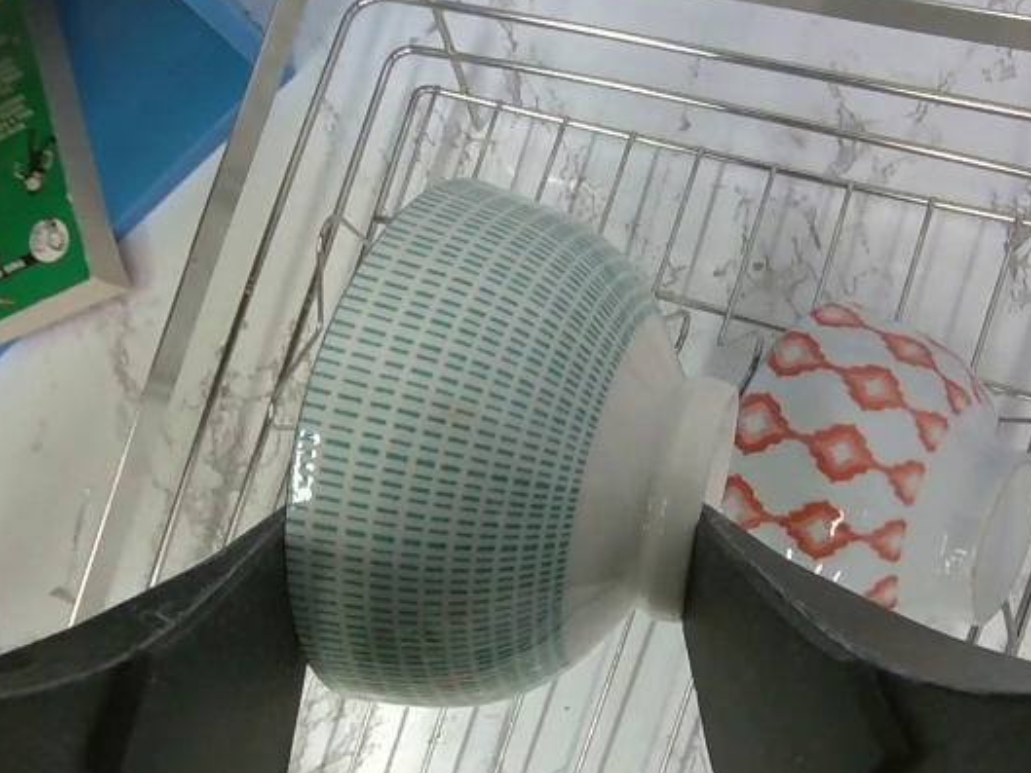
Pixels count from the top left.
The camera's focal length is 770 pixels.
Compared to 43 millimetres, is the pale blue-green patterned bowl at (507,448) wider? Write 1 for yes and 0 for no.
1
